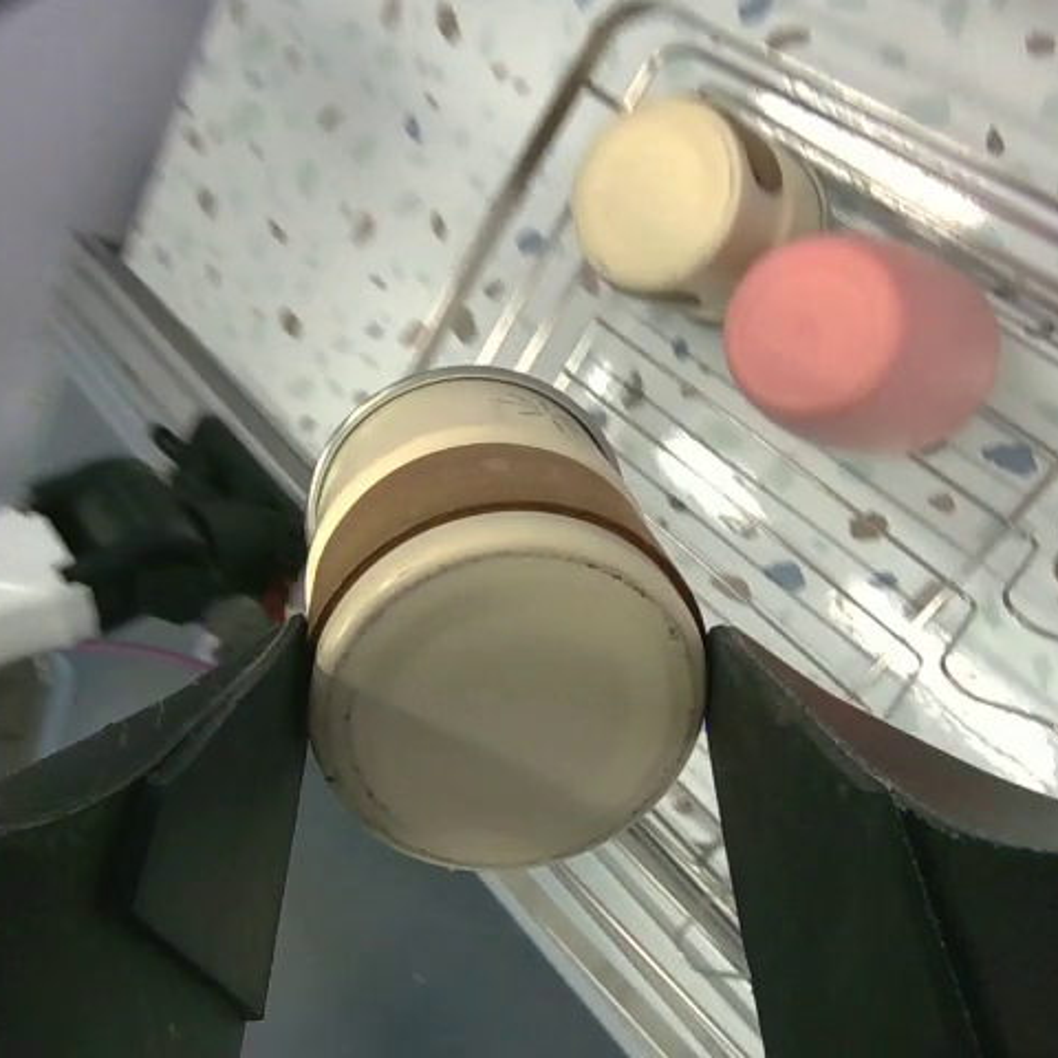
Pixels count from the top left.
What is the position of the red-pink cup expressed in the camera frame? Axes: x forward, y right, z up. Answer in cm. (24.0, 9.5, 5.6)
